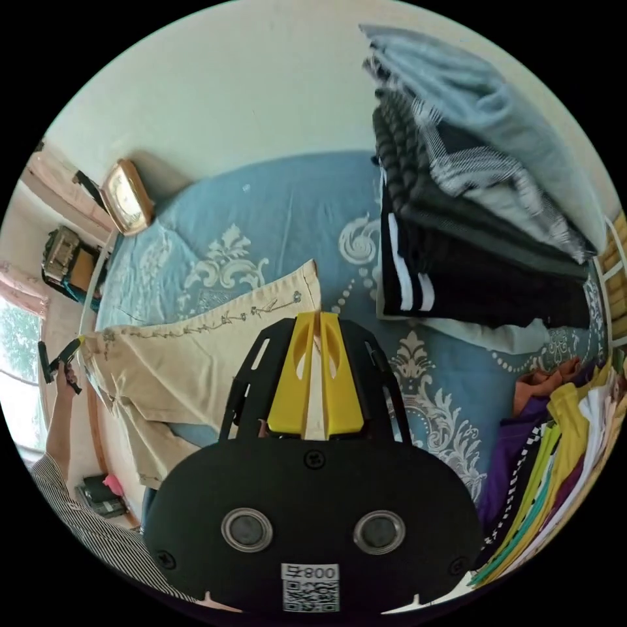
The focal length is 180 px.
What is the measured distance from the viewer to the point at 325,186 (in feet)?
1.467

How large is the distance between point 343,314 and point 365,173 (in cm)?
43.5

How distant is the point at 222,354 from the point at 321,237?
0.371m

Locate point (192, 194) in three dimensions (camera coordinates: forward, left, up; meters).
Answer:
(0.614, 0.577, 0.574)

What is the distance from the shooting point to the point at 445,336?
312 mm

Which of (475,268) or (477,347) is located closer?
(475,268)

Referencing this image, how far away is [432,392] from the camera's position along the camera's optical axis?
0.295m

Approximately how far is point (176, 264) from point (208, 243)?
164mm

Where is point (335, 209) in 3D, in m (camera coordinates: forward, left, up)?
(0.425, -0.048, 0.285)

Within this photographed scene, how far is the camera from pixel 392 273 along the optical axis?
0.286m

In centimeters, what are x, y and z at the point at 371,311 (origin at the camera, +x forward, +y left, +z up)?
(35.6, -10.8, 1.6)

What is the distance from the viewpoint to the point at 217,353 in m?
0.411

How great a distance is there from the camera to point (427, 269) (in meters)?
0.221

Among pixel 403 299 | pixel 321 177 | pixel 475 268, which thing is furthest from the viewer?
pixel 321 177

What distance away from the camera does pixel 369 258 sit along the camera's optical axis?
38.1 centimetres

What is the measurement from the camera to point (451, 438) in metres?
0.261

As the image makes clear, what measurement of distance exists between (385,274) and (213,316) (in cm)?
41.2

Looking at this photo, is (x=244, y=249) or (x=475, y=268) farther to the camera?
(x=244, y=249)

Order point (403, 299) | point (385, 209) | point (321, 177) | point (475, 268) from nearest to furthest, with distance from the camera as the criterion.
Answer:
1. point (475, 268)
2. point (403, 299)
3. point (385, 209)
4. point (321, 177)

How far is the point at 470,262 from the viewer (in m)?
0.178

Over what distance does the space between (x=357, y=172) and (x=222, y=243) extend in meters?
0.462

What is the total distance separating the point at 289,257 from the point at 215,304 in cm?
23.1

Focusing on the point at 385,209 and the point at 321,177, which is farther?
the point at 321,177
